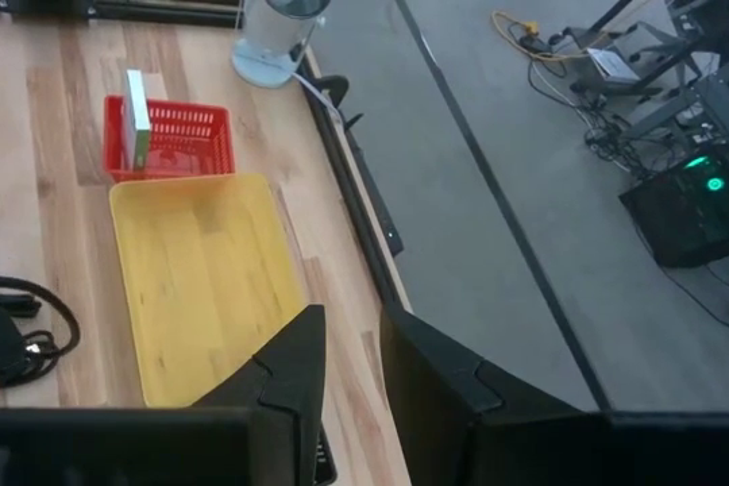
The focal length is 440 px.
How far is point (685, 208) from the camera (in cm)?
218.3
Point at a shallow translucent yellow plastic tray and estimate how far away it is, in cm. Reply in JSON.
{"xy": [212, 289], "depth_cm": 54.1}
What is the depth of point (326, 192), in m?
0.665
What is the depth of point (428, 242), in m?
1.845
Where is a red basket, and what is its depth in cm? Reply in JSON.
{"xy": [192, 142], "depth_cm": 61.8}
